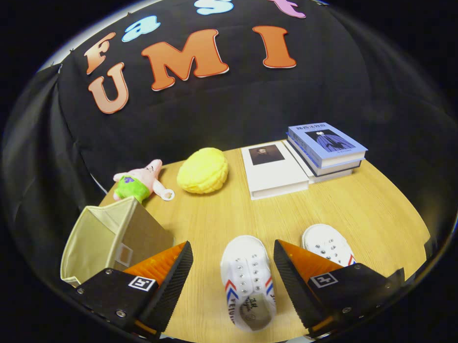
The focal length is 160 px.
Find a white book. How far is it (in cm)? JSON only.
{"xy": [274, 171], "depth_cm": 46.8}
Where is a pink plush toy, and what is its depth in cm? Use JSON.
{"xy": [139, 181], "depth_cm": 49.8}
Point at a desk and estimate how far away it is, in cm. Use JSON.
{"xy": [207, 224], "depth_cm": 39.5}
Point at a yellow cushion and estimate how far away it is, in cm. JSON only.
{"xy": [203, 169], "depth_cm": 45.3}
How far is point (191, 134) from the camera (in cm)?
77.6
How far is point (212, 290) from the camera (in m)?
0.233
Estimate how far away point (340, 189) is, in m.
0.376
